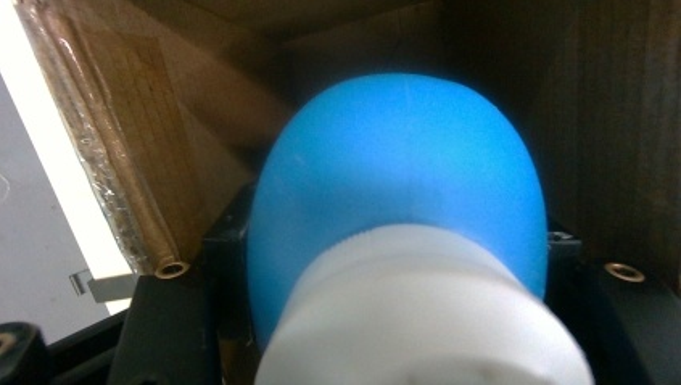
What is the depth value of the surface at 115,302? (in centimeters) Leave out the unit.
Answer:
29.2
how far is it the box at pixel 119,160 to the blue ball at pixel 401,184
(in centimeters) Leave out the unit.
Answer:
5.2
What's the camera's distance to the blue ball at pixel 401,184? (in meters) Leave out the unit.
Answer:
0.070
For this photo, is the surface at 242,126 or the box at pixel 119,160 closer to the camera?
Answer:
box at pixel 119,160
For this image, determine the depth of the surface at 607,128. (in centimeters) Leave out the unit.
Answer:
7.2
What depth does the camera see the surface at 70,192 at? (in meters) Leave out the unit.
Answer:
0.267
